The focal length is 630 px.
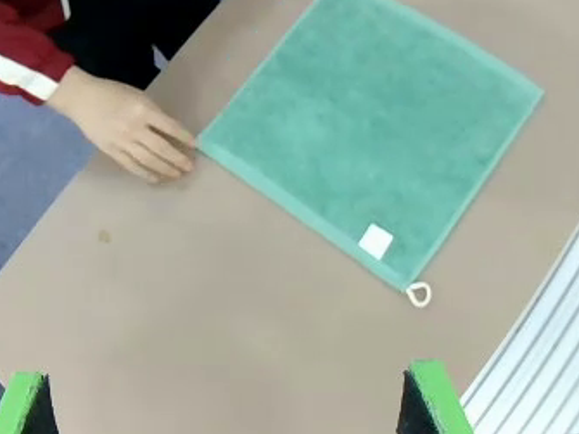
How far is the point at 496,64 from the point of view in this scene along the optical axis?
2.672 ft

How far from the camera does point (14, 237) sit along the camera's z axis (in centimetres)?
185.5

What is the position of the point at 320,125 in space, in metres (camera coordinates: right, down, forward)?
(0.042, -0.121, 0.829)

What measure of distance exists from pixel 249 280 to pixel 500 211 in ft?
1.076

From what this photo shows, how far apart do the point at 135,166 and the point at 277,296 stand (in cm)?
25.2

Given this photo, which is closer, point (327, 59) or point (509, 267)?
point (509, 267)

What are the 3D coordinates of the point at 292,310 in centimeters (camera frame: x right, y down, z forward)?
(0.5, 11.5, 76.9)

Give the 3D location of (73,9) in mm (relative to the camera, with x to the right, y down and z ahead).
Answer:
(-298, -292, 809)

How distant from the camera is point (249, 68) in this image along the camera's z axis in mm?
872

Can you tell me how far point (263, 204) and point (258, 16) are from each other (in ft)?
0.960

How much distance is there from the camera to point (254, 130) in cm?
84.2

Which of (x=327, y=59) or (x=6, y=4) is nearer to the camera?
(x=6, y=4)

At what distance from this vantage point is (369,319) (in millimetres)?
751

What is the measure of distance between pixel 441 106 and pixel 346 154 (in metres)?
0.144

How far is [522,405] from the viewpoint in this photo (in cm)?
82.1

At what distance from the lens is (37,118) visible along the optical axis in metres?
1.964

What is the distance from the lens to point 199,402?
75.5cm

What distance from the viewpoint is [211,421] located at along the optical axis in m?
0.747

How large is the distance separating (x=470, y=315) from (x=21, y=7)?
0.698 metres

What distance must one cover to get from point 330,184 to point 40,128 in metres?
1.461
